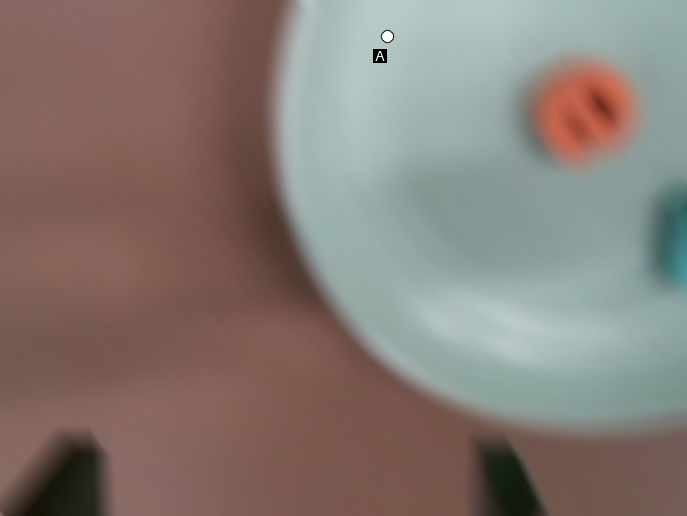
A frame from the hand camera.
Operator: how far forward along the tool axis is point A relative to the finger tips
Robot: Approximately 4.9 cm.
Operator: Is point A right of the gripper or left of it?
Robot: Right.
